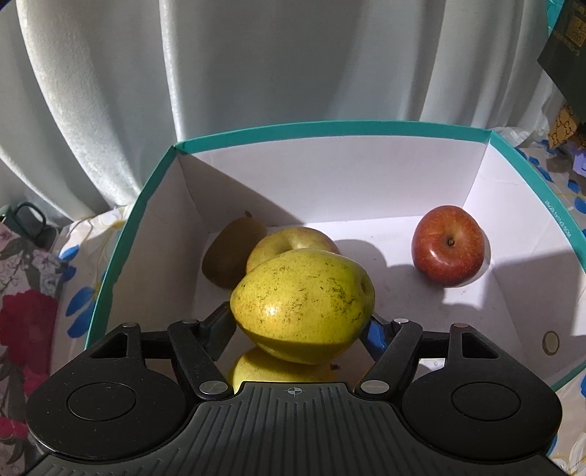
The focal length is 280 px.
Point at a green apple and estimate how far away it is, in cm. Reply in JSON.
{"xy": [300, 237], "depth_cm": 18.9}
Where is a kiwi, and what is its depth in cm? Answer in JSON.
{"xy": [226, 255], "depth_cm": 21.3}
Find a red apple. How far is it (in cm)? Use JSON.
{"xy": [448, 238], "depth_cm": 18.7}
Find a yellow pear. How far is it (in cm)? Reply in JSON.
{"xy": [304, 304], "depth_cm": 10.3}
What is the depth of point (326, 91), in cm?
30.1
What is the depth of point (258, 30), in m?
0.213
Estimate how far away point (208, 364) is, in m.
0.071
